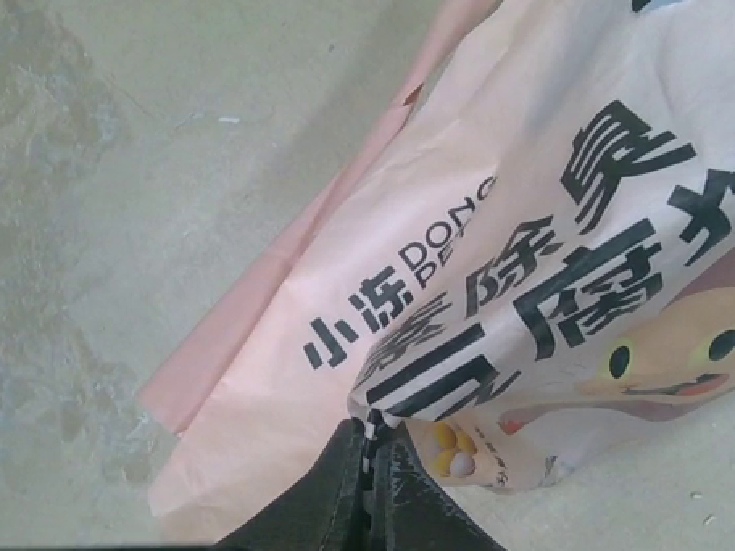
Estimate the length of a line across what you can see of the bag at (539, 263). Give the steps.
Real size ≈ 15.0 cm
Endpoints: (499, 7), (572, 469)
Size in pixels = √((572 - 499)² + (469 - 7)²) = 468 px
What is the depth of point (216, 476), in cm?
17.3
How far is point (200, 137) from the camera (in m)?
0.272
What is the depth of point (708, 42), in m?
0.106
